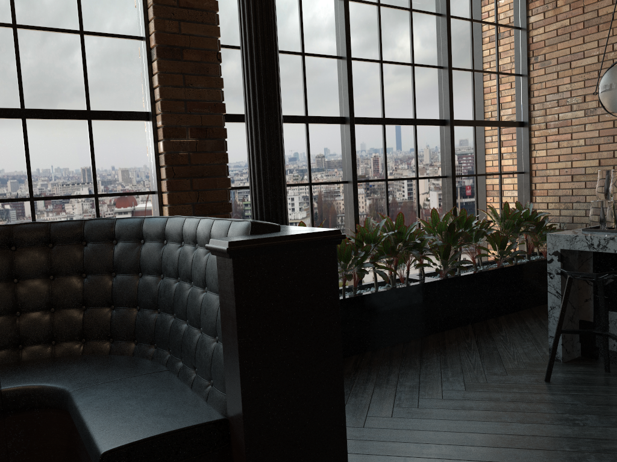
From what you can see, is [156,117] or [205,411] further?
[156,117]

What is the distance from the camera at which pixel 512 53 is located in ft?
19.1

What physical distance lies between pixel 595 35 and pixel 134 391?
530cm

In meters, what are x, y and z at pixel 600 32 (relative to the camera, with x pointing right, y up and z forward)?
(2.83, 1.92, 5.18)

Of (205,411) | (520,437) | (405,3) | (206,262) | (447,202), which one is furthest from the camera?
(447,202)

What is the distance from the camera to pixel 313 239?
6.30ft

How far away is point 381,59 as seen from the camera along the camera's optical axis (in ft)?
15.9

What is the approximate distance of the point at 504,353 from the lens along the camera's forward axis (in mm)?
3970

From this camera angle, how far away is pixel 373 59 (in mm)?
4800

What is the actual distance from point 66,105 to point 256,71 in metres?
1.50

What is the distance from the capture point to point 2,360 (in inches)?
108

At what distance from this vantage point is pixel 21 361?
2.76 meters

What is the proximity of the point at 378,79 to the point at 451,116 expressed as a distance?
893 millimetres

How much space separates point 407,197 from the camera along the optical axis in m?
5.10

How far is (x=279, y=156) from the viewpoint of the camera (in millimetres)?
2836

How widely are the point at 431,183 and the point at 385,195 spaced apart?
602 mm

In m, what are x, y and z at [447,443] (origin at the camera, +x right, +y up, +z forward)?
(0.69, -1.06, 2.67)

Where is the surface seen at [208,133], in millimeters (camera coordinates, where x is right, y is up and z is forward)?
(-709, 696, 3798)

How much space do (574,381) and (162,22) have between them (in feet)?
11.7

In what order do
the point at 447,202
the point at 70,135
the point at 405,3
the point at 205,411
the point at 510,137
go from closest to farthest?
the point at 205,411 < the point at 70,135 < the point at 405,3 < the point at 447,202 < the point at 510,137

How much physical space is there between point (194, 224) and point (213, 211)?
55.2 inches

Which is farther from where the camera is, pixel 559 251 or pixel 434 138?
pixel 434 138

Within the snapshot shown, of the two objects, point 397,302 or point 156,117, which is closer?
point 156,117
